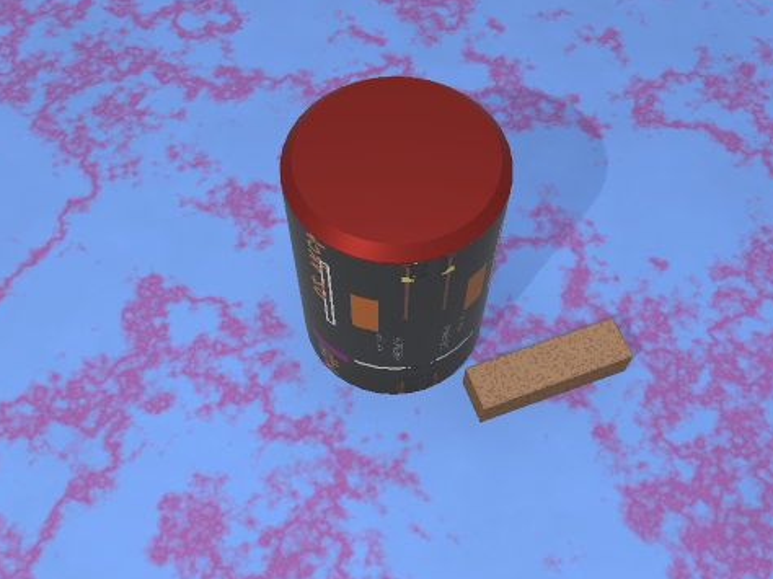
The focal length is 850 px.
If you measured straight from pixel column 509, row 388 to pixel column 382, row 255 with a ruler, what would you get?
10.3 centimeters

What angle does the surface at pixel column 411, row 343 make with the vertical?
0°

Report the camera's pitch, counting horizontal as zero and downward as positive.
61°

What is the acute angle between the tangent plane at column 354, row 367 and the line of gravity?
0°

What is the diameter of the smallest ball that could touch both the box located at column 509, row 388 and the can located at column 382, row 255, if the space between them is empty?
0.4 centimeters

